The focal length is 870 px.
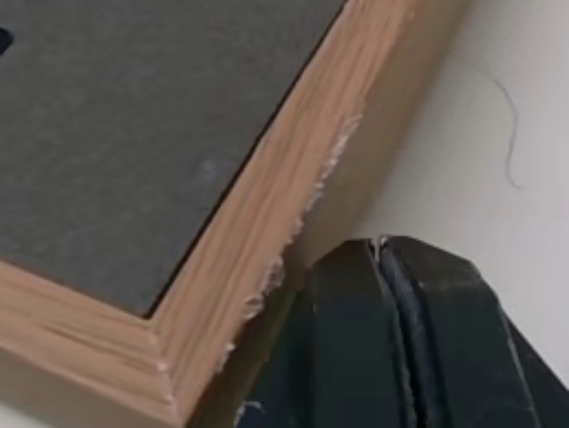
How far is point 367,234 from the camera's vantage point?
0.11m

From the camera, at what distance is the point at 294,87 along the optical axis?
0.11 metres

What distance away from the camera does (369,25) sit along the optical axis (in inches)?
4.52

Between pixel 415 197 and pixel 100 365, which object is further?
pixel 415 197

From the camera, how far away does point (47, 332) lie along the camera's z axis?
89 mm

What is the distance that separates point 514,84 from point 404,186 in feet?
0.09

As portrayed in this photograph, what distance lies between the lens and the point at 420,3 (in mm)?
120

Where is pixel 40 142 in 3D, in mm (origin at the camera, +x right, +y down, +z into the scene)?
(-30, -9, 106)

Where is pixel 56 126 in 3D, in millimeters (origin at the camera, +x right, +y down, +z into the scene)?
(-28, -11, 108)

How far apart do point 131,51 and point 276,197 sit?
3.2cm

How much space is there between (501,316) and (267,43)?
5.5 cm

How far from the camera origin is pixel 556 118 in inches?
5.28

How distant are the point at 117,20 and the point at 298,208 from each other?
42mm

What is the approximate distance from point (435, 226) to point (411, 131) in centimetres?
1.8

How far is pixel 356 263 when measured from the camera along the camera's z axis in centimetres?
8.0

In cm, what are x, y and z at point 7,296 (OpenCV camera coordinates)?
(-2.9, 0.9, 9.2)

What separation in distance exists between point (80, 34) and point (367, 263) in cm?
5.9

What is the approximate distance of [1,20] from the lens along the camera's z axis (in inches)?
4.75

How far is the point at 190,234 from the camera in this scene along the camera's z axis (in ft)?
0.31
